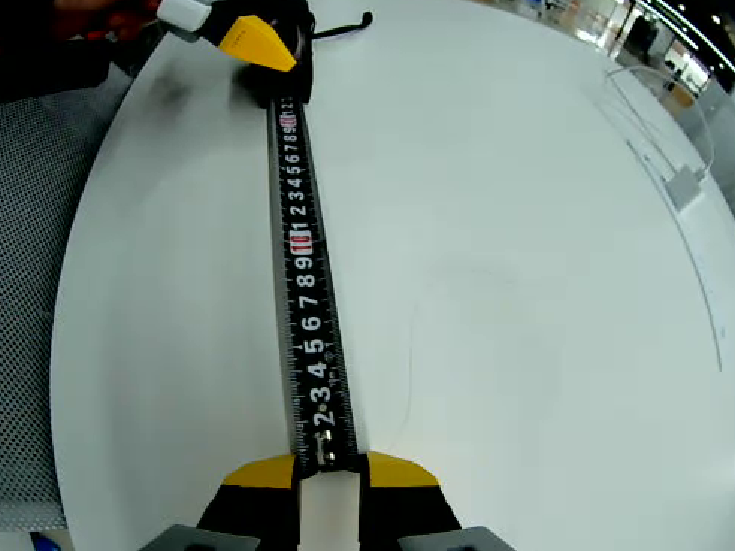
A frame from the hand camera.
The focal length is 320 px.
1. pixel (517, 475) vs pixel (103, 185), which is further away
Pixel (103, 185).
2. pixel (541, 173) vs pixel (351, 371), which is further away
Pixel (541, 173).
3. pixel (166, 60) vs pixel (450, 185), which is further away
Pixel (166, 60).
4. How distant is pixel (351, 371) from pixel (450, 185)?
0.126 meters.
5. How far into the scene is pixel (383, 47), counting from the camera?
0.259 meters.
